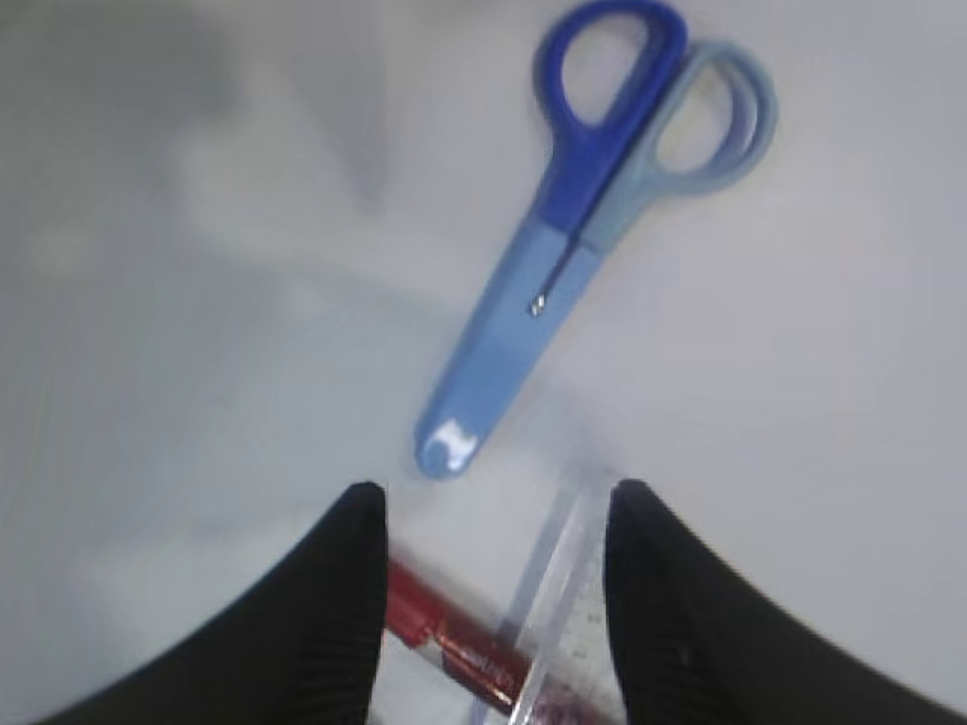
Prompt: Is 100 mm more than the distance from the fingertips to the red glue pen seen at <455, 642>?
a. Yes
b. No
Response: a.

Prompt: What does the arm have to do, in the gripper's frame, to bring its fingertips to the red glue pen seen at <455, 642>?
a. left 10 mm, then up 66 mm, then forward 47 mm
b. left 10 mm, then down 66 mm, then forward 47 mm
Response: b.

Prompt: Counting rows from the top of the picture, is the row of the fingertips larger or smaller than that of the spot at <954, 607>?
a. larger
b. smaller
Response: b.

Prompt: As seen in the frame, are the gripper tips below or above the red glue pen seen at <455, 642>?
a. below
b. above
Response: b.

